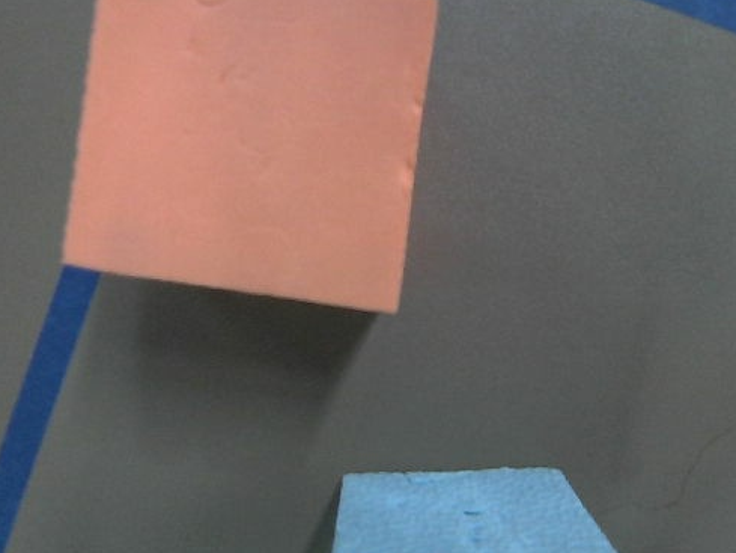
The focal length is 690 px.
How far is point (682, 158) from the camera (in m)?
0.187
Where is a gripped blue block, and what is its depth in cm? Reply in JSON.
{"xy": [495, 543], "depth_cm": 14.5}
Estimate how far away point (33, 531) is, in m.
0.188
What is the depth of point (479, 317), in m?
0.188
